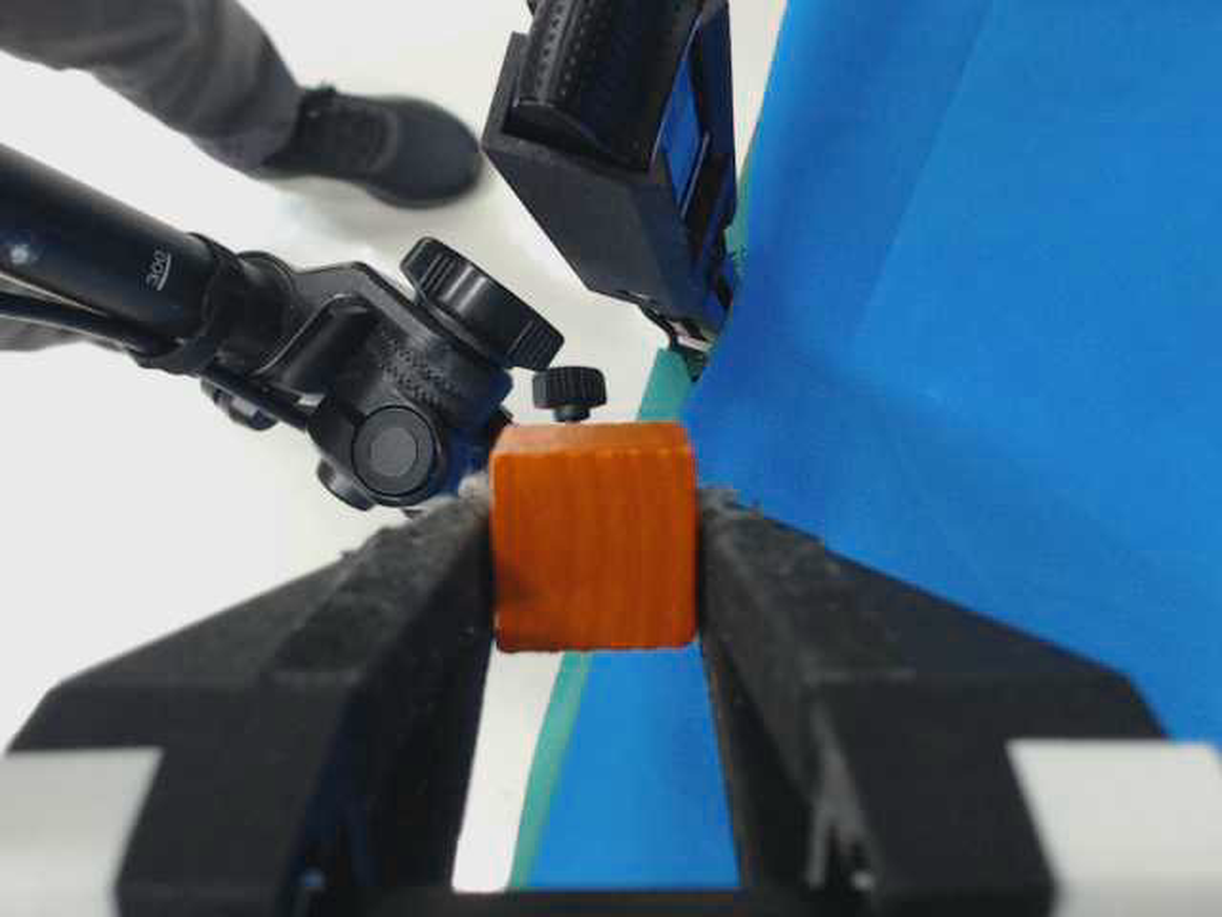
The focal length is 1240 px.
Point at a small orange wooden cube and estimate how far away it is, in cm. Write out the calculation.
Position in the image: (592, 497)
Edges: (493, 537), (695, 537)
Span in pixels = 695 - 493 = 202 px
Real span ~ 2.5 cm
Depth = focal length * real span / span in pixels = 1240 * 2.5 / 202 = 15.3 cm
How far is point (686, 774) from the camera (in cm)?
41.5
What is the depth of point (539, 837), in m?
0.426
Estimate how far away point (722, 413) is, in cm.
40.4
